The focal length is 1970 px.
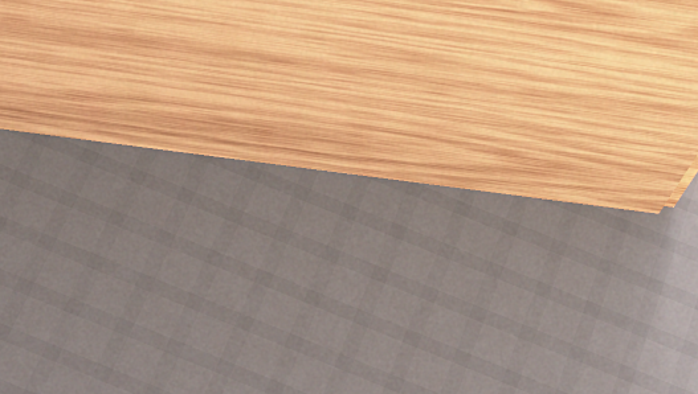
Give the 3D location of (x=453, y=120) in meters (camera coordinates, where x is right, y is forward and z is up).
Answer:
(0.036, 0.680, 0.026)

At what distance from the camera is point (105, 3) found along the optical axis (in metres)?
0.63

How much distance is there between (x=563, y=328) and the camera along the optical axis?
27.65 inches

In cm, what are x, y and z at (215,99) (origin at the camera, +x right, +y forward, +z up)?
(-4.6, 67.7, 3.3)

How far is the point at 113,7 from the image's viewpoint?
0.63m

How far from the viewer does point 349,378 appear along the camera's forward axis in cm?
68.0

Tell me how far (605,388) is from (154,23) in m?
0.20

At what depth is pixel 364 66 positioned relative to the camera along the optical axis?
653 mm

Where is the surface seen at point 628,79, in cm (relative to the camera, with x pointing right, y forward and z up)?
(9.2, 65.0, 3.8)

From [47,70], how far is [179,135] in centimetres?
5.8

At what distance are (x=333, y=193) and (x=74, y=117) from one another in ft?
0.32

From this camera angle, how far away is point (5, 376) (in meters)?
0.66

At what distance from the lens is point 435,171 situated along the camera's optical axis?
2.337 feet

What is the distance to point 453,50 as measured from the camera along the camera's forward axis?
2.103 feet

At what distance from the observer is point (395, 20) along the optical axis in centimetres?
62.7
